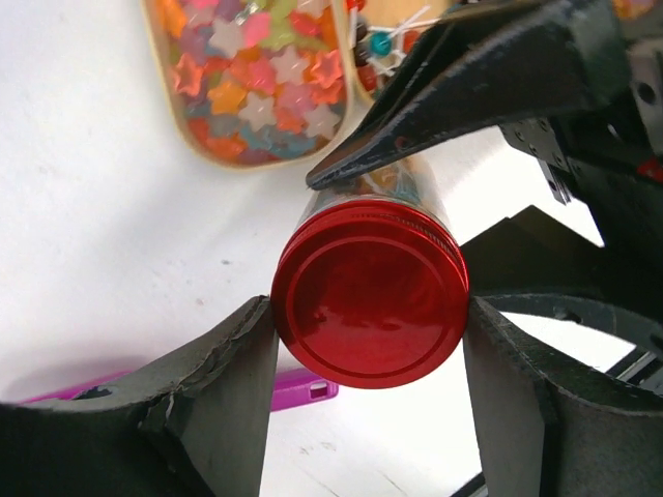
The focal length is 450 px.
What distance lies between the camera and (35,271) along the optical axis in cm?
32.1

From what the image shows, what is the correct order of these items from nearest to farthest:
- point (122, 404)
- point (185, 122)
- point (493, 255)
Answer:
point (122, 404) < point (493, 255) < point (185, 122)

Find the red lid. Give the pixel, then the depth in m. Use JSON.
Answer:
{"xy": [370, 295], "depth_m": 0.137}

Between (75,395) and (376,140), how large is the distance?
0.300 metres

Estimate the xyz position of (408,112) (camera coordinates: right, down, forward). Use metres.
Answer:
(0.024, -0.042, 0.137)

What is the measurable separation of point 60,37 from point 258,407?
27.5 cm

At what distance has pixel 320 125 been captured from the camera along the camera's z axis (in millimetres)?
264

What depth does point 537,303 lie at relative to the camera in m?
0.159

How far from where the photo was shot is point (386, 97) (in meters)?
0.160

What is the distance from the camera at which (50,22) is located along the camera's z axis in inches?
11.11

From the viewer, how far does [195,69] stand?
0.257m

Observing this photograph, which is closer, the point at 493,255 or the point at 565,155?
the point at 565,155

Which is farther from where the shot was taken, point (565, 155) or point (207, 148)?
point (207, 148)

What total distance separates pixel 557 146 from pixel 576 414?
0.357 feet

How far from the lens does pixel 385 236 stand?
13.1 cm

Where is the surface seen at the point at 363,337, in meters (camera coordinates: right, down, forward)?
(0.010, 0.028, 0.141)

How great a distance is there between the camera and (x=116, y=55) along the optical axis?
28.6 cm

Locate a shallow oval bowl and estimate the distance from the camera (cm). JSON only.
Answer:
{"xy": [171, 98], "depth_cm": 25.4}

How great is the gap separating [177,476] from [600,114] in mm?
143
